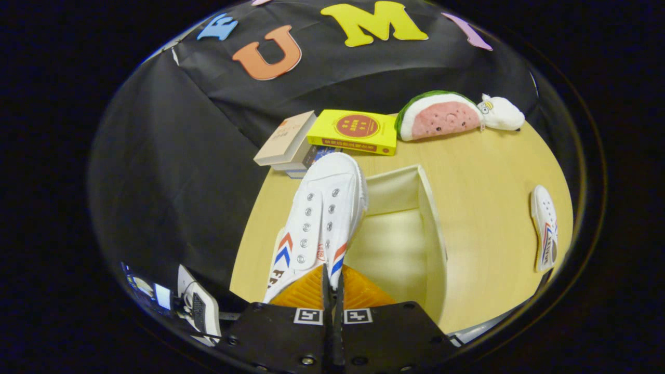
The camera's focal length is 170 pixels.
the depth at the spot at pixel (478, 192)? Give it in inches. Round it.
11 inches
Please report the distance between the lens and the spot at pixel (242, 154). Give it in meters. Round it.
0.81 meters
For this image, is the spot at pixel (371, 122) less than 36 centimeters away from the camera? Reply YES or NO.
NO
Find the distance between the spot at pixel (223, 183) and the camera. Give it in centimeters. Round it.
73 centimeters
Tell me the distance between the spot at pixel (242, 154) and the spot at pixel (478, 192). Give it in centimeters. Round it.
104 centimeters
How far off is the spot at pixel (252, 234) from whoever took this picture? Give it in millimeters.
480 millimeters
